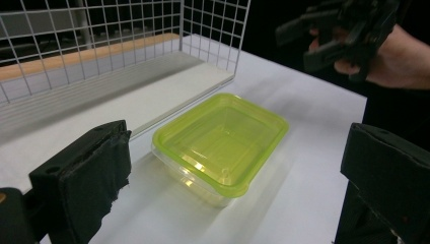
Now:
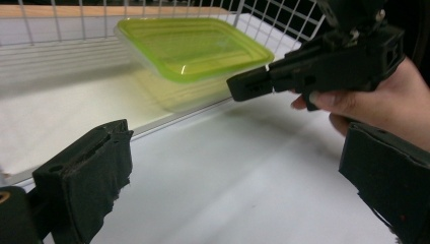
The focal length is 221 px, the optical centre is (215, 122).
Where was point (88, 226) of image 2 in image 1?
on the gripper
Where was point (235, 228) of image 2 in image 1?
[185, 202]
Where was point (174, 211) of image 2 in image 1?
[138, 200]
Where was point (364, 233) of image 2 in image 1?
[285, 187]
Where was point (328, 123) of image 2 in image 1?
hidden
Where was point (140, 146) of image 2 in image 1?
hidden
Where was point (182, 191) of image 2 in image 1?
[143, 186]
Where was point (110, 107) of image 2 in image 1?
hidden
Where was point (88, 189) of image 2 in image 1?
on the gripper
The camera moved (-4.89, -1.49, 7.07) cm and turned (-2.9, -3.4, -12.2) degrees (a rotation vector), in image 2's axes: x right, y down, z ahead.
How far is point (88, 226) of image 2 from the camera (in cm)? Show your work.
Same point in image 1: it moves with the camera, so can't triangulate
Depth by eye ~ 6.3 cm
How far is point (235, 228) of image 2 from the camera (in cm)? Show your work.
Same point in image 1: (185, 202)
Lens distortion: small
With the camera's turn undone = (185, 202) rotated by (2.9, 3.4, 12.2) degrees = (184, 183)
Parallax in x = 184 - 235 = -51 px
Pixels from centre = 184 - 215 = -31 px
Depth = (focal length * move right - pixels from centre * move ahead) / parallax = (221 * (-4.89) - (-31) * 7.07) / (-51) = (-1080.69 - (-219.17)) / (-51) = -861.52 / (-51) = 16.9 cm
